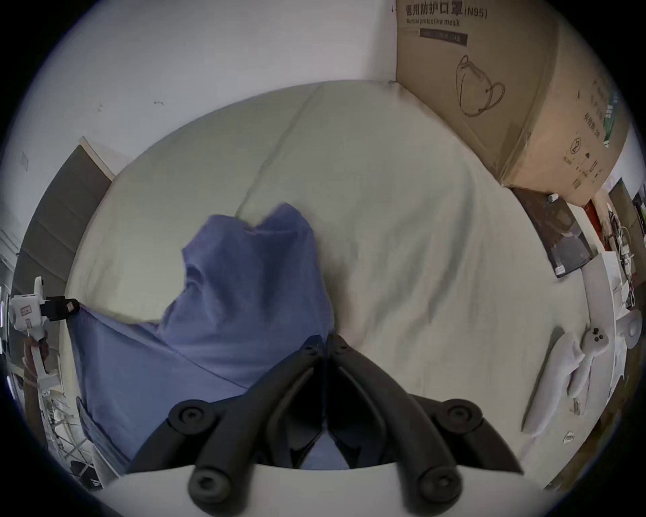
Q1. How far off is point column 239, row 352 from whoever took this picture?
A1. 14.4cm

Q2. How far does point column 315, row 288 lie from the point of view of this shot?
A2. 16.3cm

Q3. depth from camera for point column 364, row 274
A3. 16.5cm

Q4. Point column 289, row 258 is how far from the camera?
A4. 17.3cm

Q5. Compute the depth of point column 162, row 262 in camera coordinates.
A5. 20.4cm

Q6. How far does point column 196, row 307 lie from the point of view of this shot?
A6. 15.6cm

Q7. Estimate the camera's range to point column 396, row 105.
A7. 32.6cm

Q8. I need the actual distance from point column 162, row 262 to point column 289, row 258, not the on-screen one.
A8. 19.5cm

